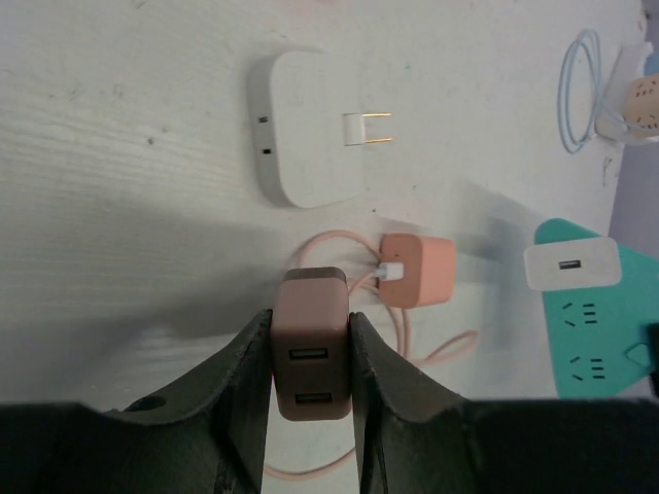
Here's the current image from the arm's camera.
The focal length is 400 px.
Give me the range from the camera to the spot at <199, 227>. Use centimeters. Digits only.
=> 15.9
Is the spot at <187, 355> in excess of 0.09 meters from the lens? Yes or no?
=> Yes
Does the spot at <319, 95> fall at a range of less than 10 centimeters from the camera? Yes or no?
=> No
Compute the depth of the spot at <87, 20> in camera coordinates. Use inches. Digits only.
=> 4.9
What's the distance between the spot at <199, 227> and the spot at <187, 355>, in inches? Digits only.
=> 2.1
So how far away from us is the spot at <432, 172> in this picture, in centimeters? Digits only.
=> 26.7
